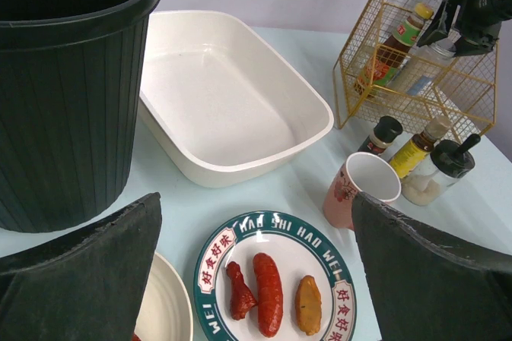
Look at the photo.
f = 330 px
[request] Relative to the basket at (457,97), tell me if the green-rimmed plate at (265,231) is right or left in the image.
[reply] left
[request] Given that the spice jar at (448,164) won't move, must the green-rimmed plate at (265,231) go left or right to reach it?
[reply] right
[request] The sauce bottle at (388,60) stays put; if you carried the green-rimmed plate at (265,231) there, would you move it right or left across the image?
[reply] right
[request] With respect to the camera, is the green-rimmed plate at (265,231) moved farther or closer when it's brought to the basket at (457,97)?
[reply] farther
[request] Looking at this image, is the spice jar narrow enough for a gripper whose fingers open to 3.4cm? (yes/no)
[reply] no
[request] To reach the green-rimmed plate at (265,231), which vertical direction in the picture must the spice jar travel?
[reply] down
